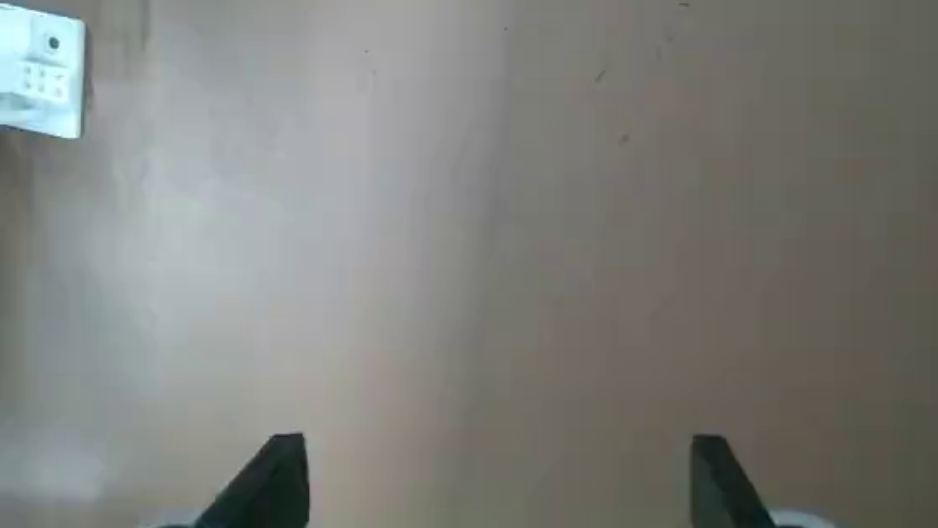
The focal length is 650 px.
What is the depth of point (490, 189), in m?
0.561
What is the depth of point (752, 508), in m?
0.108
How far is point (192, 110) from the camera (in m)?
0.548
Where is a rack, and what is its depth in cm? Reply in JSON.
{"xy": [42, 68], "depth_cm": 53.3}
